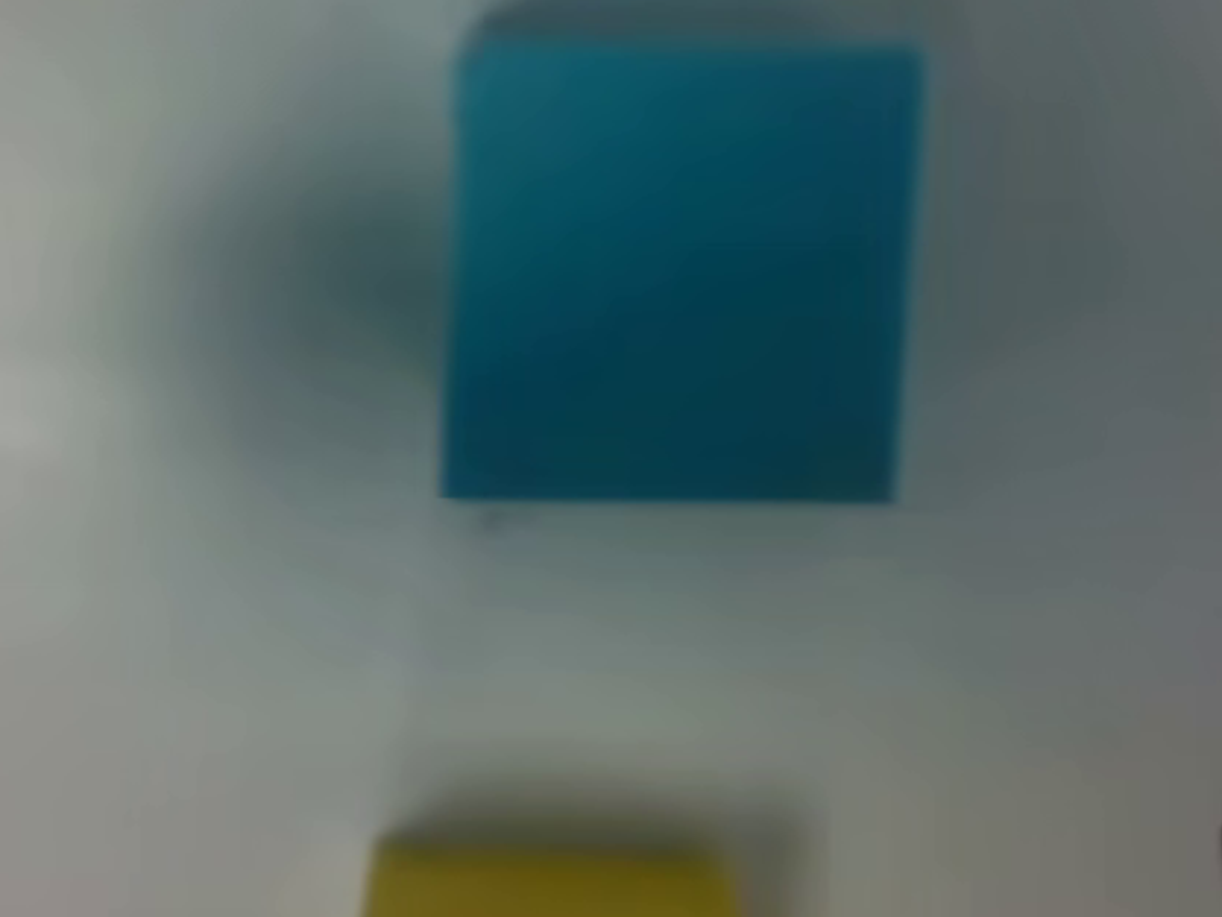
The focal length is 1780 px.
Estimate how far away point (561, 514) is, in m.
0.187
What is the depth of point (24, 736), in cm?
18.8
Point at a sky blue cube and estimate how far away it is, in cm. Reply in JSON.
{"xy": [690, 212], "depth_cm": 14.9}
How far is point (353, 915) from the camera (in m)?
0.192
